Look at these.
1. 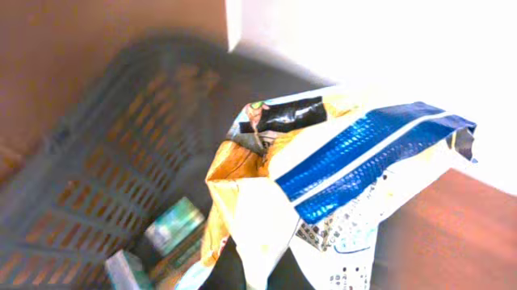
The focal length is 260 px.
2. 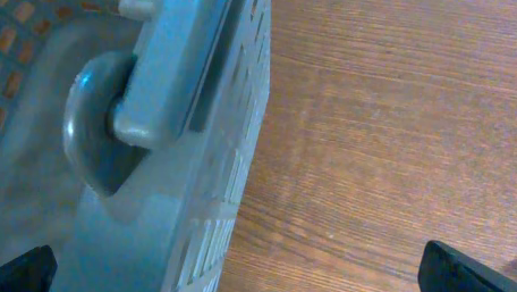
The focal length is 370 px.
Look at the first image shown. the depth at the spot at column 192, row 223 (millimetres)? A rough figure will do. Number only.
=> 427
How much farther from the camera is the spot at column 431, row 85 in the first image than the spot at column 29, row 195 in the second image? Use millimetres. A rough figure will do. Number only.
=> 131
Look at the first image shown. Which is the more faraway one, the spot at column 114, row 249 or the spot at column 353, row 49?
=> spot at column 353, row 49
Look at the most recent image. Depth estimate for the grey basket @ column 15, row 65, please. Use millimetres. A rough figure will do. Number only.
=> 319
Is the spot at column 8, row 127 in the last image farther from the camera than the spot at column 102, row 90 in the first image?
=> yep
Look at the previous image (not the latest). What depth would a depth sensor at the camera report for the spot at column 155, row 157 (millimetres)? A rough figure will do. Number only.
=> 375
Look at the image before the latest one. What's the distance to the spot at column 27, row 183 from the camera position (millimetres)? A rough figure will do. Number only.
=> 218
